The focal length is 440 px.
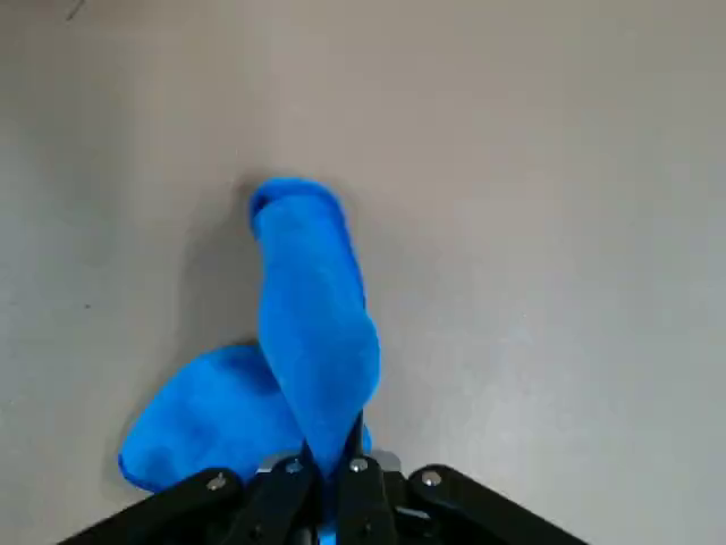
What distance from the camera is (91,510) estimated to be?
0.747 feet

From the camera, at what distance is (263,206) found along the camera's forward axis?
0.222 m

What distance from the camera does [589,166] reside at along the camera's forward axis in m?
0.264

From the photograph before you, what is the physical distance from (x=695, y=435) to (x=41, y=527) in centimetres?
37.8

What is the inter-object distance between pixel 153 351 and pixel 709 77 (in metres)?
0.369

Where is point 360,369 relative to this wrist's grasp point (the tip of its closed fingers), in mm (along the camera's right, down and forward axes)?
(7, -19, 8)

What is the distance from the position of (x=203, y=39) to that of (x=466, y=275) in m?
0.194

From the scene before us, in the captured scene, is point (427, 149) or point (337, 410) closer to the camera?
point (337, 410)

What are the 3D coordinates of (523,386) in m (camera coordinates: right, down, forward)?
(0.094, 0.066, 0.258)

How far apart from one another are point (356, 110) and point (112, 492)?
243mm

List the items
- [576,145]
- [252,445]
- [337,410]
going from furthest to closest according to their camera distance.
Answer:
[576,145] > [252,445] > [337,410]

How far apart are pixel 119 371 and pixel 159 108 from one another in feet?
0.462

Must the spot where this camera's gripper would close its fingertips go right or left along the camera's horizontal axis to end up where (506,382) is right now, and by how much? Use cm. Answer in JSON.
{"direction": "right", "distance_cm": 9.2}

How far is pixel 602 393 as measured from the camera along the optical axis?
26.5 centimetres

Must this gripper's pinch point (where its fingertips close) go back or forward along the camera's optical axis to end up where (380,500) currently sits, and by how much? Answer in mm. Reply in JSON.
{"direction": "back", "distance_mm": 65}

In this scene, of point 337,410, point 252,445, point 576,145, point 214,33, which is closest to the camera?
point 337,410

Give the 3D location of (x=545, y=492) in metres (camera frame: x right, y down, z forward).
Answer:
(0.108, 0.130, 0.260)

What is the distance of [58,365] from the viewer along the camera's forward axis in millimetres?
225

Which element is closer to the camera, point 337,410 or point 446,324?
point 337,410

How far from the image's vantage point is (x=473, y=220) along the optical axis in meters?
0.254

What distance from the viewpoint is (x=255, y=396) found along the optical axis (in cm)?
21.7

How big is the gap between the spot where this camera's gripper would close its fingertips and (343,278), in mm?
61

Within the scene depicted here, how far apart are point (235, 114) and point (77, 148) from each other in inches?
3.26

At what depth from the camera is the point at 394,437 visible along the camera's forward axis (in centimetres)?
24.8

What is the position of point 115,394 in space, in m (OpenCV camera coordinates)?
(-0.131, 0.063, 0.229)

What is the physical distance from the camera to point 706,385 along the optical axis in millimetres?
274

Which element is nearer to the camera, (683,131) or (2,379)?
(2,379)
